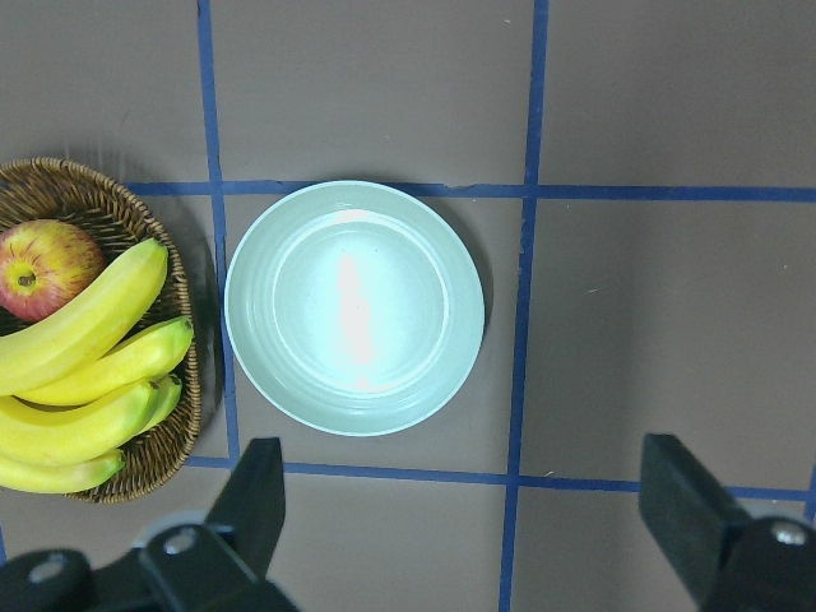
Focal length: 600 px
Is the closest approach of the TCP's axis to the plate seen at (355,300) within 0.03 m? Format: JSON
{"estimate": false}

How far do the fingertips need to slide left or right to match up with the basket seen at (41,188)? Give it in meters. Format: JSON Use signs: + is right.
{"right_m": -0.303}

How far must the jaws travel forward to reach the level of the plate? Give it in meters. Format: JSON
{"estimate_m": 0.305}

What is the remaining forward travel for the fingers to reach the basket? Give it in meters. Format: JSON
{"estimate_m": 0.302}

